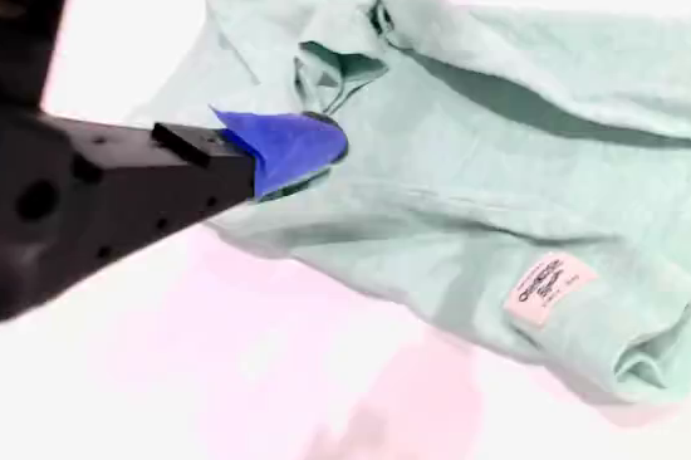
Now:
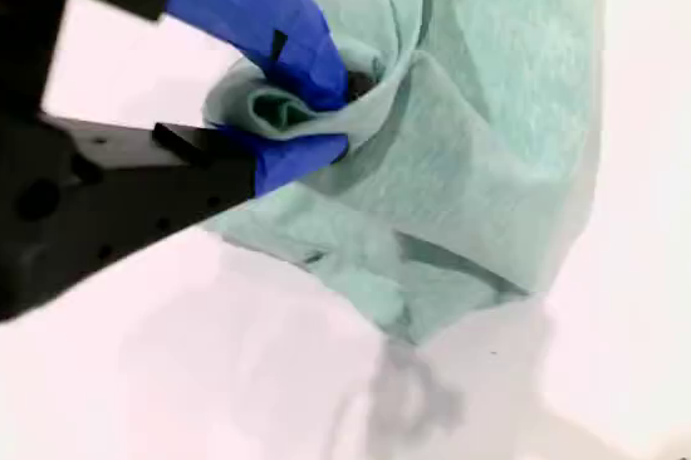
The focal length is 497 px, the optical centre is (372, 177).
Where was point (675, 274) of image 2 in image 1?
out of view
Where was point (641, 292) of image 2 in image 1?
[661, 427]
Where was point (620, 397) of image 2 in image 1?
out of view
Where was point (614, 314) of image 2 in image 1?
[626, 441]
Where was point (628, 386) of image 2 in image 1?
out of view
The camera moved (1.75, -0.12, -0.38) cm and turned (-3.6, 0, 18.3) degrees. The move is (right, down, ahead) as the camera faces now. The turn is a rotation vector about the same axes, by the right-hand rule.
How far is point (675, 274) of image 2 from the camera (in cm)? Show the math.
In image 1: out of view, so can't triangulate
Depth by eye ≈ 13.2 cm
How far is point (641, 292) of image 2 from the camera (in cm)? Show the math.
In image 1: (661, 427)
Lens distortion: small
Corrected for the turn = (661, 427) rotated by (3.6, 0, -18.3) degrees = (712, 290)
Shift in x = 712 - 641 = 71 px
Pixels from centre = 712 - 372 = 340 px
Depth = (focal length × move right - pixels from centre × move ahead) / shift = (497 × 1.75 - 340 × (-0.38)) / 71 = (869.75 - (-129.2)) / 71 = 998.95 / 71 = 14.1 cm
